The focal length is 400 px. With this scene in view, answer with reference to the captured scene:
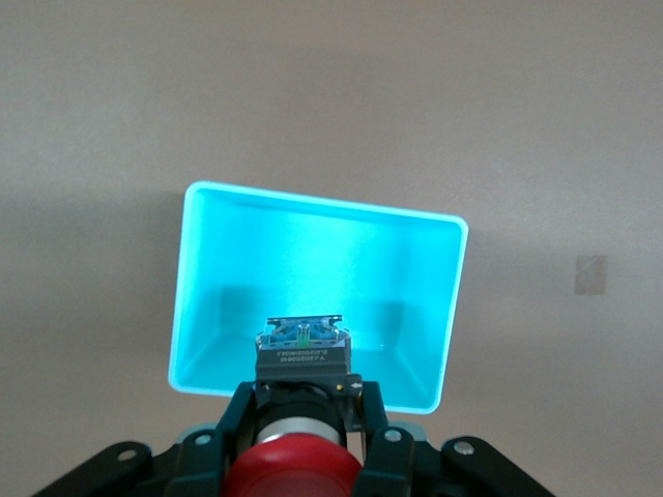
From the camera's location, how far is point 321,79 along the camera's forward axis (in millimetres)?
259

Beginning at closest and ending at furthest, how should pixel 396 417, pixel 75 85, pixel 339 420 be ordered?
pixel 339 420 → pixel 75 85 → pixel 396 417

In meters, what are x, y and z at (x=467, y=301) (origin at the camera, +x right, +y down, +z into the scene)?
(0.094, 0.035, 0.284)

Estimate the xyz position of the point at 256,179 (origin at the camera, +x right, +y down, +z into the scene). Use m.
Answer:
(-0.051, -0.048, 0.263)

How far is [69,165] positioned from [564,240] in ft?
1.10

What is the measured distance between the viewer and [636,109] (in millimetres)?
277

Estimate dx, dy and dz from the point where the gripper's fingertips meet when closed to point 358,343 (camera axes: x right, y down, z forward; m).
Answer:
(0.027, 0.001, 0.117)

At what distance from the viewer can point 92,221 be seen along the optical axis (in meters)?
0.26

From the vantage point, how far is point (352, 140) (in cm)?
26.5

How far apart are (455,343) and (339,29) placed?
0.743 ft

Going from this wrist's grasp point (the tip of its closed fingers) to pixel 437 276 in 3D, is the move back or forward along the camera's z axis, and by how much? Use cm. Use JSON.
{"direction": "forward", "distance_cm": 6.7}

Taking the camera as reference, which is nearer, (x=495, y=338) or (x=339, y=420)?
(x=339, y=420)

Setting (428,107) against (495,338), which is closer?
(428,107)

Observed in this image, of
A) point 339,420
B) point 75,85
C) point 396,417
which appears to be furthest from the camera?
point 396,417

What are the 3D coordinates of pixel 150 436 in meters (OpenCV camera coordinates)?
(-0.128, 0.128, 0.277)

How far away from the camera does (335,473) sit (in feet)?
0.33

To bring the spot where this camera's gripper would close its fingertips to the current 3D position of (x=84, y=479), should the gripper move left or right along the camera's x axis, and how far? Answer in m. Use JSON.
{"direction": "left", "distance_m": 0.051}

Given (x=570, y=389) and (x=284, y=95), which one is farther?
(x=570, y=389)

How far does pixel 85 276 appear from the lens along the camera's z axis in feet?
0.86

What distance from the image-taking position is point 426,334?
0.774ft

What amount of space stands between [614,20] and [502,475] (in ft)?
1.02

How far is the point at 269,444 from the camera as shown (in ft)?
0.34

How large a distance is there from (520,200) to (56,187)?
30.8cm

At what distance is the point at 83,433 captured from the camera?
0.895 ft

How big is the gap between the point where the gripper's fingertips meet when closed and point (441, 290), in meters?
0.10

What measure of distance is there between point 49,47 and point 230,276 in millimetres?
179

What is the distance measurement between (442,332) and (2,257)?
278 mm
